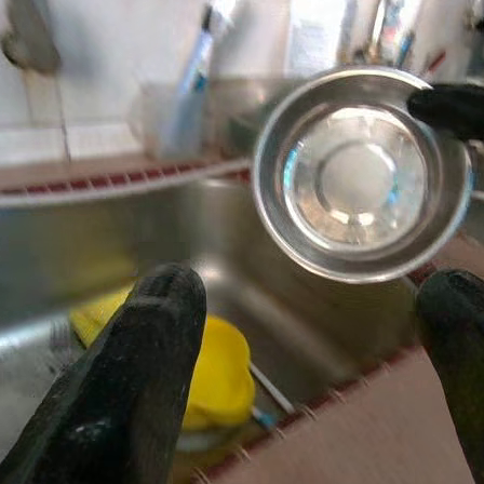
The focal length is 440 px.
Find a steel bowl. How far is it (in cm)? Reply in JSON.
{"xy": [398, 188], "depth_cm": 30.9}
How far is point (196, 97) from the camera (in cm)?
47.9
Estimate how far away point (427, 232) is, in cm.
30.0
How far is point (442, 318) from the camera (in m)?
0.092
